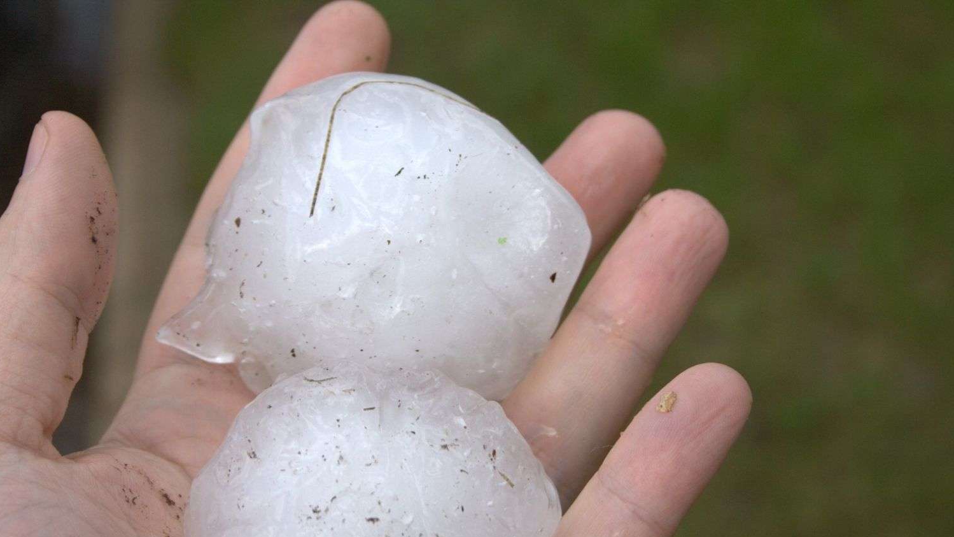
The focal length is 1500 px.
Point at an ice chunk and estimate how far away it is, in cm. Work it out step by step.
Pixel: (385, 241)
Edge pixels: (207, 248), (587, 228)
Span in the image = √((587 − 207)² + (248 − 228)²) = 381 px
True span ≈ 6.7 cm
Depth = focal length × true span / span in the image = 1500 × 6.7 / 381 = 26.4 cm
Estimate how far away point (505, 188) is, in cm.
26.7
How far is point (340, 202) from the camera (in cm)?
26.1
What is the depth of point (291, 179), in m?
0.27
